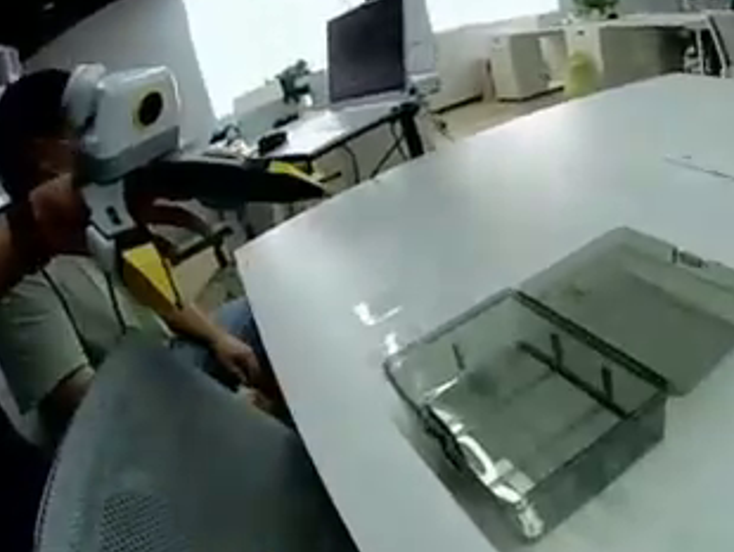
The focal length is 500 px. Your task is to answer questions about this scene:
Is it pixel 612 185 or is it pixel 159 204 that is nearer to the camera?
pixel 159 204

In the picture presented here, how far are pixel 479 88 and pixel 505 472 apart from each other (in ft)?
16.665

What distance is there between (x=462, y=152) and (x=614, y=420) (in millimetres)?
721

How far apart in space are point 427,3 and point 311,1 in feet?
3.811

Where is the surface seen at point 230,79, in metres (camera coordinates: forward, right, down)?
(4.144, -1.336, -1.728)

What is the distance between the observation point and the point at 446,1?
4.451 metres

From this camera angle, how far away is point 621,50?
11.640 feet

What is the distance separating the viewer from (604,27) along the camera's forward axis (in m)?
3.444

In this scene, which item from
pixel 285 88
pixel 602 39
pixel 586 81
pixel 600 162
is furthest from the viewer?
pixel 586 81

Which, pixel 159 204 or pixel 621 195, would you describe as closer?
pixel 159 204

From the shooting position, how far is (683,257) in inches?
12.77

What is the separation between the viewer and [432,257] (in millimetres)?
575

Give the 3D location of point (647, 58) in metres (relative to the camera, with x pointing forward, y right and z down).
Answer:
(3.597, 2.240, -2.031)

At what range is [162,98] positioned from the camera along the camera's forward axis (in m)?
0.308

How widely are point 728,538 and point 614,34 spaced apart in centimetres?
434.7

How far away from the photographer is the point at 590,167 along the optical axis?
657 mm

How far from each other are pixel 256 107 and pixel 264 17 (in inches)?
71.50

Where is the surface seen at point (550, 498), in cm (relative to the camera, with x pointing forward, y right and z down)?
(22.0, 8.8, 11.2)

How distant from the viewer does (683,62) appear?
3668mm

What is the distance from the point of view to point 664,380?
23.2cm

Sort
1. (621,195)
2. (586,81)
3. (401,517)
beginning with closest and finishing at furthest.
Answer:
(401,517) < (621,195) < (586,81)

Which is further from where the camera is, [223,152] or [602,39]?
[602,39]

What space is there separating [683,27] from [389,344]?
4.045 m
